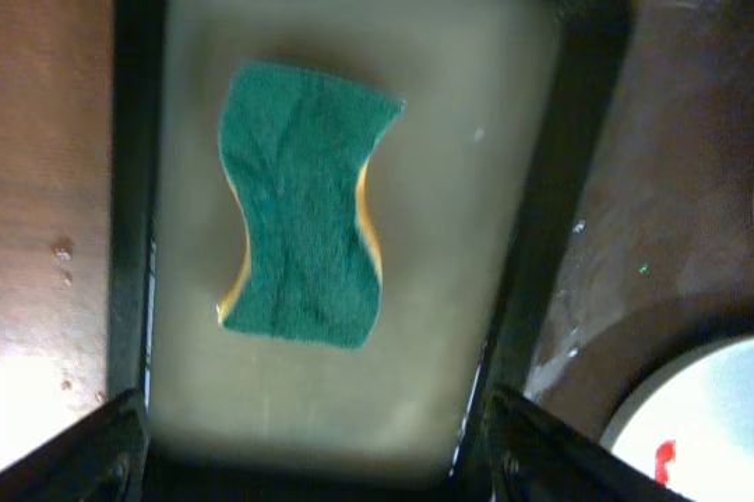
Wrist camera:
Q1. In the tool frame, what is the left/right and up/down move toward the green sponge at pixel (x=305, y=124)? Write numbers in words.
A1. One centimetre to the left / four centimetres up

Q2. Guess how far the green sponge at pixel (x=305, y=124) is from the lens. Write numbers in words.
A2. Eighteen centimetres

